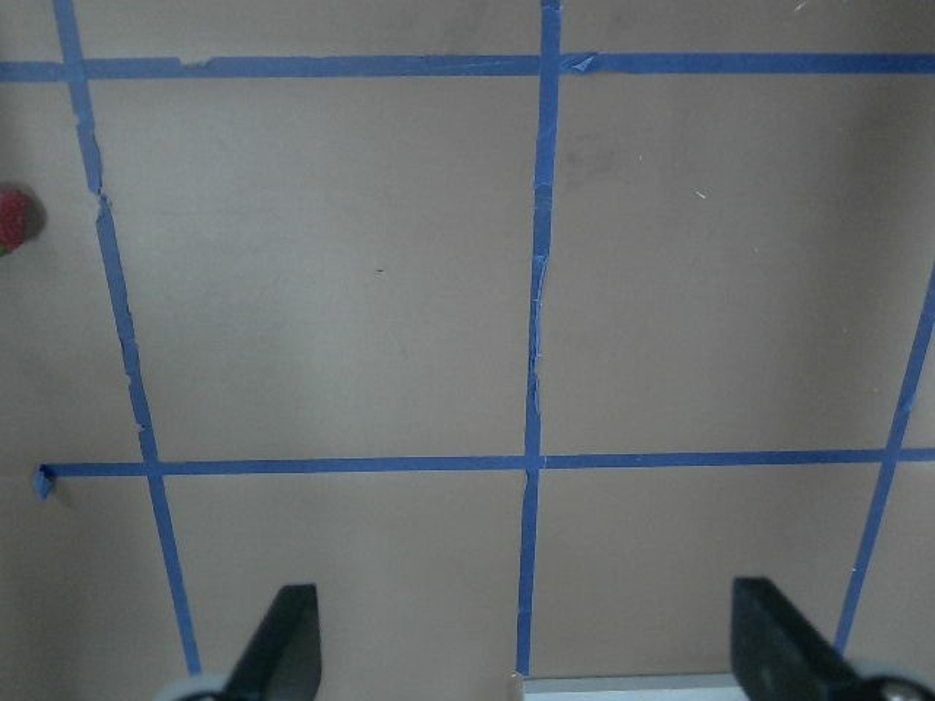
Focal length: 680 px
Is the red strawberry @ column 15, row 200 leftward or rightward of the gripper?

Left.

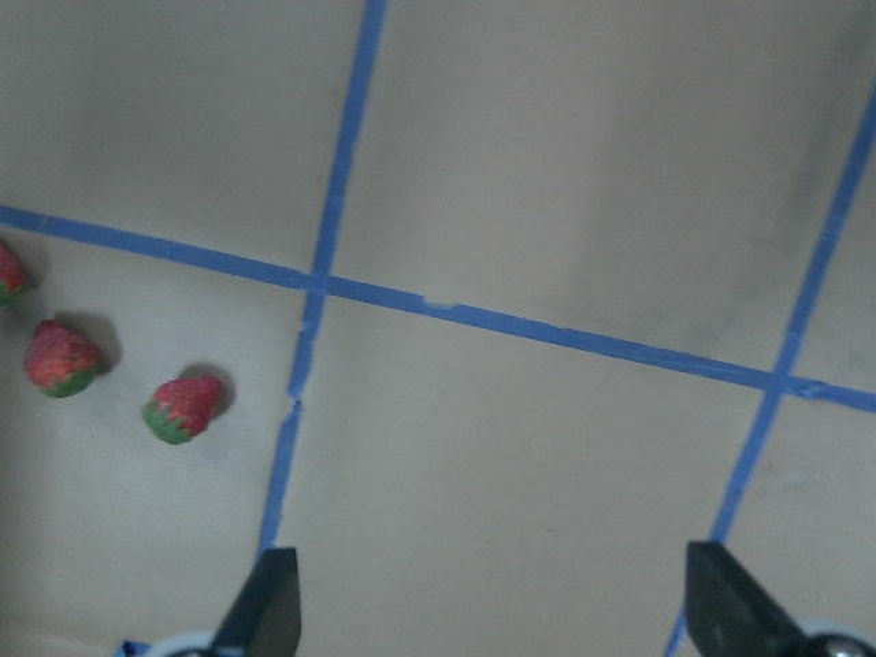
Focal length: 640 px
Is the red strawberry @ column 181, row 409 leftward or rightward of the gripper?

Left.

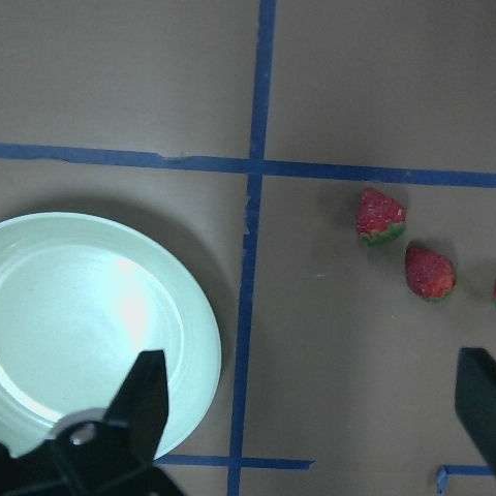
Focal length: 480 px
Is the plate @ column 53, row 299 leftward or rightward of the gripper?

Left.

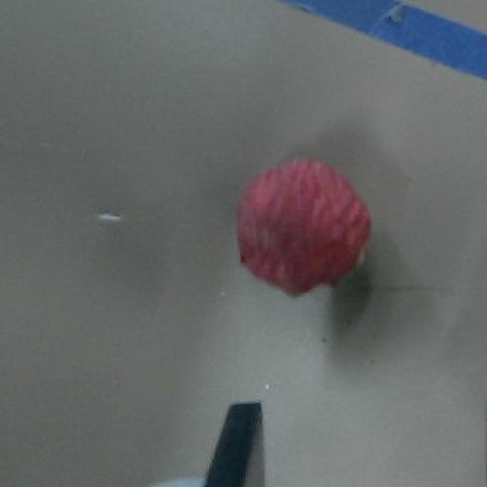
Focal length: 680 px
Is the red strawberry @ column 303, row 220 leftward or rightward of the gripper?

Left.

